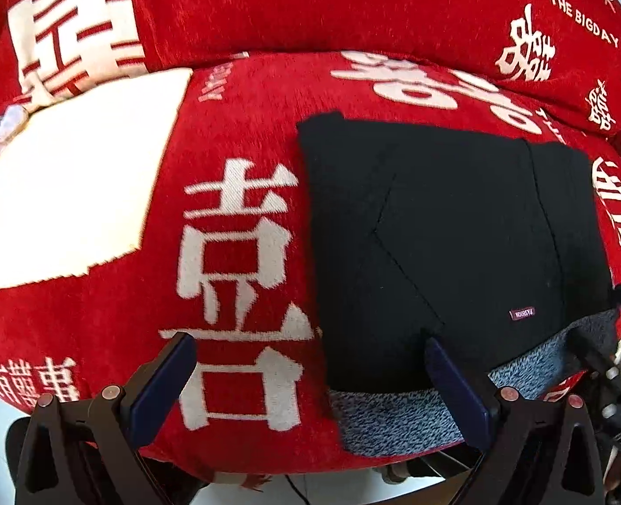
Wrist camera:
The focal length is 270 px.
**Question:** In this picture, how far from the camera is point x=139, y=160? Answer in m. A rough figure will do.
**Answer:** 0.24 meters

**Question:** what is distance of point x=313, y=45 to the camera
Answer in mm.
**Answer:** 352 millimeters

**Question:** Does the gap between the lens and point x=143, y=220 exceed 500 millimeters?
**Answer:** nope

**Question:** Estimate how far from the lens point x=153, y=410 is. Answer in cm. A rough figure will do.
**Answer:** 7 centimeters

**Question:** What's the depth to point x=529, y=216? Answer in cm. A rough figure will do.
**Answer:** 15 centimeters

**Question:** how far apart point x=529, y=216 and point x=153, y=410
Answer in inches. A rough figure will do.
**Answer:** 10 inches

